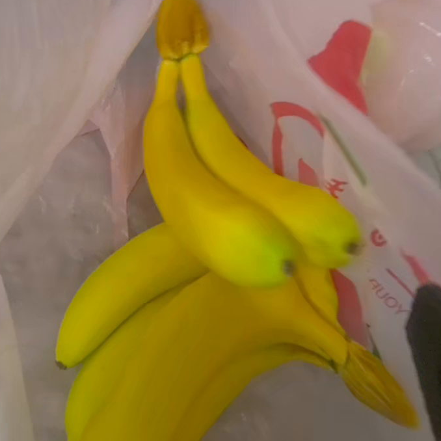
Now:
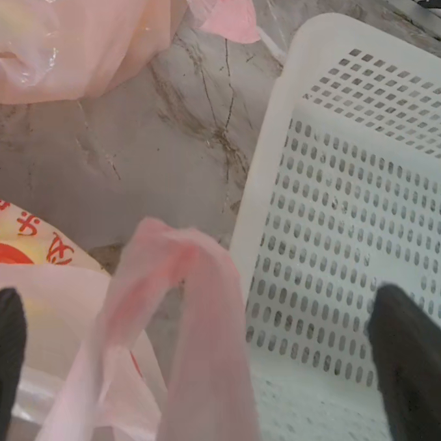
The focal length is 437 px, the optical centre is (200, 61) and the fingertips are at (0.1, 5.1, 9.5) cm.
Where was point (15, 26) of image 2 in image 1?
[381, 51]
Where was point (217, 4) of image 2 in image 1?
out of view
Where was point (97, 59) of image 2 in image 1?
out of view
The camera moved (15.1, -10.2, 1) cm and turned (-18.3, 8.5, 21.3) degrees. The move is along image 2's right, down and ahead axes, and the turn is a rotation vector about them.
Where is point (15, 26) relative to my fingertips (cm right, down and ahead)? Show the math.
In image 1: (381, 51)
Lens distortion: small
Corrected for the turn = (381, 51) rotated by (18.3, -8.5, -21.3) degrees = (279, -145)
Shift in x = 279 - 15 = 264 px
Pixels from centre = 279 - 200 = 79 px
Depth = (focal length * move right - pixels from centre * move ahead) / shift = (437 * 15.1 - 79 * 1) / 264 = (6598.7 - 79) / 264 = 6519.7 / 264 = 24.7 cm
Right of the camera ~ -10.4 cm
Down from the camera ~ -1.8 cm
Offset = (right, down, depth) - fingertips = (-10.4, -1.8, 24.7) - (0.1, 5.1, 9.5) = (-10.5, -6.9, 15.2) cm
If I closed now, would that point be between the fingertips? no
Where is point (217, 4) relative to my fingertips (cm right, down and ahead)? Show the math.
In image 1: out of view, so can't triangulate
Estimated depth ~ 27.2 cm
Right of the camera ~ 1.1 cm
Down from the camera ~ -3.3 cm
Offset = (right, down, depth) - fingertips = (1.1, -3.3, 27.2) - (0.1, 5.1, 9.5) = (1.0, -8.4, 17.7) cm
If I closed now, would that point be between the fingertips? no
